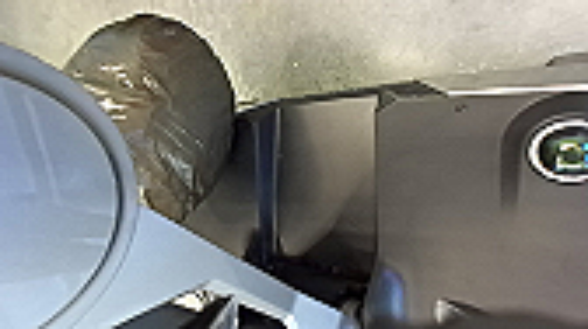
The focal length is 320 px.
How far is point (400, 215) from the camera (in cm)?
35.6
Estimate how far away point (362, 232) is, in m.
0.427
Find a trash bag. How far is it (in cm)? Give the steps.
Location: (145, 64)
Edge pixels: (116, 23), (213, 181)
Size in the image = √((213 - 116)² + (181 - 23)²) = 185 px
True size ≈ 22.6 cm
Distance = focal length × true size / size in the image = 320 × 22.6 / 185 = 39.1 cm
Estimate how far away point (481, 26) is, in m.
0.503
